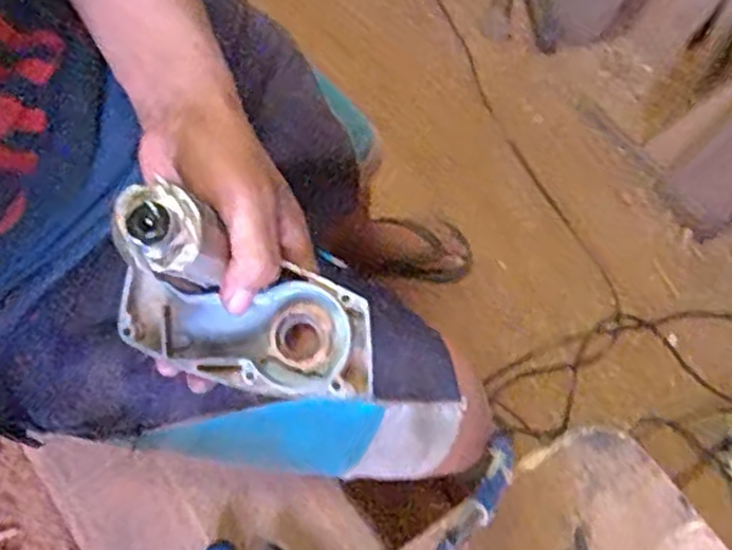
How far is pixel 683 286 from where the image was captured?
50.83 inches

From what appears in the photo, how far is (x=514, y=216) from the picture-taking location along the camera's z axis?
1381 millimetres

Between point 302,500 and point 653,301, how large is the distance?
0.917 m

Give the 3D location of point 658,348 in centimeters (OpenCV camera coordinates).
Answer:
(50.2, 12.6, 126.7)

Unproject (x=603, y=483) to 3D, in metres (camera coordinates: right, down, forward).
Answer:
(0.177, 0.156, 0.551)

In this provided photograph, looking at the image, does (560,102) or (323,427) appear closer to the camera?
(323,427)

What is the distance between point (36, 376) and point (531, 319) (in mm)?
988

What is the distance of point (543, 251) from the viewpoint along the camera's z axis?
1.354m

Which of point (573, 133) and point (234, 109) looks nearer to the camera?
point (234, 109)

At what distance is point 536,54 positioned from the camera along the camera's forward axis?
1410 mm

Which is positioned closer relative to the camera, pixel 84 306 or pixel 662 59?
pixel 84 306

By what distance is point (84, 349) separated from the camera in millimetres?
459

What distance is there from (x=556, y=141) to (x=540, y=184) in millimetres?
87

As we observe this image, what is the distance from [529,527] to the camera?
549 mm

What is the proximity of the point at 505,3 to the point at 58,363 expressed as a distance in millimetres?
1222

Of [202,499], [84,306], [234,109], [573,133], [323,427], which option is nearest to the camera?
[234,109]

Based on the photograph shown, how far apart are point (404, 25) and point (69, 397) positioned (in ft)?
3.919

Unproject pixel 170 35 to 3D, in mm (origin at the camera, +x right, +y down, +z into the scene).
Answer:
(-103, -127, 390)

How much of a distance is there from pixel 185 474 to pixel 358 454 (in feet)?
0.477

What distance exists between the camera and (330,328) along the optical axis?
39.9 centimetres

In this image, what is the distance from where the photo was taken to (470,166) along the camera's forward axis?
4.662 ft

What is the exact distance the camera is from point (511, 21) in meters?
1.426

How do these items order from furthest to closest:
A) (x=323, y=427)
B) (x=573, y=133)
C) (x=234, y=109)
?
(x=573, y=133) → (x=323, y=427) → (x=234, y=109)
